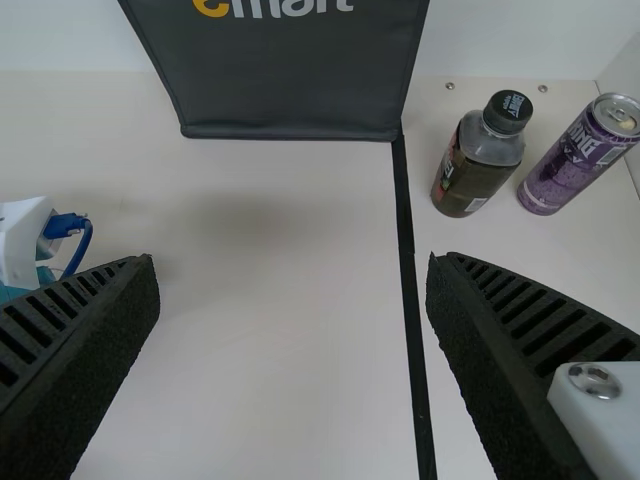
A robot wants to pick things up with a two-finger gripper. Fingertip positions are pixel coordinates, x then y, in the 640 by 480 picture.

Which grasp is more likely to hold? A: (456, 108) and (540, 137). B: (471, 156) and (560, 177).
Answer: A

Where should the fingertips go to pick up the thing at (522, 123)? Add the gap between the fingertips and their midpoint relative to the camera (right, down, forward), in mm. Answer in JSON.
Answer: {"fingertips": [[454, 112], [539, 142]], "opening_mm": 86, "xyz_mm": [172, -110, 384]}

